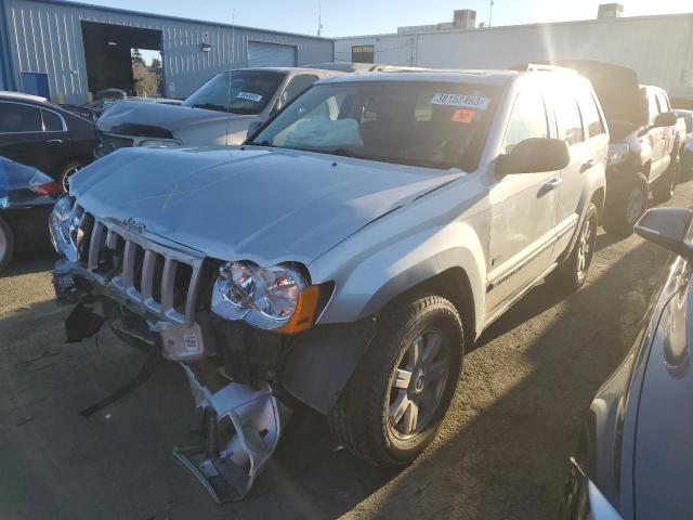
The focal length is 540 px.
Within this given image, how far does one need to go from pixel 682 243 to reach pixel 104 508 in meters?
2.75

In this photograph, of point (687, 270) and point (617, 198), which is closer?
point (687, 270)

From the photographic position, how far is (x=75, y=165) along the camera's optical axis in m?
8.01

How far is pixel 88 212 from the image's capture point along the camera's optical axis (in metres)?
2.84

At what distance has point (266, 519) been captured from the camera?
91.4 inches

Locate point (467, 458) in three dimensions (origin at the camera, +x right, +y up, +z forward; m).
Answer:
(0.61, -1.00, 2.75)

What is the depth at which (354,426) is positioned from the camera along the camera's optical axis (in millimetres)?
2318

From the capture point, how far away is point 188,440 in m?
2.80

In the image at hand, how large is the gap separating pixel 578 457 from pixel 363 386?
35.1 inches

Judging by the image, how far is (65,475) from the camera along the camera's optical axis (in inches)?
100

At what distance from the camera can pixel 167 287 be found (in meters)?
2.30

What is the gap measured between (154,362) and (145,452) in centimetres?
59

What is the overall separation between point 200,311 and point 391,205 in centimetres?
94

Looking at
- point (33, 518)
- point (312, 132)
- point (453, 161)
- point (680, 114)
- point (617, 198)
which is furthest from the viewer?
point (680, 114)

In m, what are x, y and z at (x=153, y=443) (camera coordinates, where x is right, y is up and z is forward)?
(-0.98, -0.93, 2.77)

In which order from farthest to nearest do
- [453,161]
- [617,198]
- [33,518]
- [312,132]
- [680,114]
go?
[680,114] → [617,198] → [312,132] → [453,161] → [33,518]

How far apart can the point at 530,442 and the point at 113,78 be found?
32986mm

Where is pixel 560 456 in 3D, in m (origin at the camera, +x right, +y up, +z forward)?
(1.09, -1.00, 2.78)

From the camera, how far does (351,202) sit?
2.42 meters

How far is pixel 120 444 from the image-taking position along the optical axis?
276cm

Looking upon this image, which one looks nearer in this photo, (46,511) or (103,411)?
(46,511)

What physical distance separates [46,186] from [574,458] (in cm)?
533
